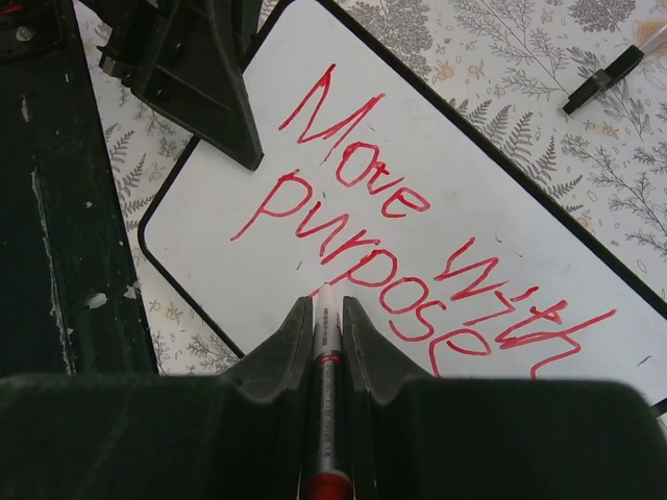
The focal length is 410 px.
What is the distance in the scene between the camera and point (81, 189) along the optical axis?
14.60 inches

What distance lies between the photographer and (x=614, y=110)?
0.361 metres

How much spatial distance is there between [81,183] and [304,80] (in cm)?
25.9

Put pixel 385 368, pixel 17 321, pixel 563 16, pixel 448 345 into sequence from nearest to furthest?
1. pixel 385 368
2. pixel 448 345
3. pixel 17 321
4. pixel 563 16

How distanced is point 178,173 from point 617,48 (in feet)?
1.346

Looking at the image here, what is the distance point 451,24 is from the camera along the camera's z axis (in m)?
0.399

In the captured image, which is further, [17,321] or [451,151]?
[17,321]

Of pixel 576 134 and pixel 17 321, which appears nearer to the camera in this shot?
pixel 17 321

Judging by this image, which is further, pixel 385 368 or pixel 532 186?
pixel 532 186

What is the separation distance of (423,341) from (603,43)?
0.355m

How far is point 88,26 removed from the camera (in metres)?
0.425

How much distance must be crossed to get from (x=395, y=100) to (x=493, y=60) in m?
0.227

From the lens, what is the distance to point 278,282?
0.261 metres

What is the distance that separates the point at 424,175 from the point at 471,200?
2.8cm

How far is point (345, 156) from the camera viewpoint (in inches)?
9.17

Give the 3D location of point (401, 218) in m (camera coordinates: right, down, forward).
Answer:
(0.038, -0.020, 0.228)

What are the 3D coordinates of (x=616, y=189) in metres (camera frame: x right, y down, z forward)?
(0.237, -0.055, 0.339)

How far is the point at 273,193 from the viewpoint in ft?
0.826

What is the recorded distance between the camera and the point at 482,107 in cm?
36.9

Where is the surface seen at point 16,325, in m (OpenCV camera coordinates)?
(-0.262, 0.059, 0.334)

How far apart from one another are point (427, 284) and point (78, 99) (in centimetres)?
38.9

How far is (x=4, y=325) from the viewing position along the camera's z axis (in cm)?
33.4

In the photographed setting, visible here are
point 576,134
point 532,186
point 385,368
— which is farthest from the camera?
point 576,134
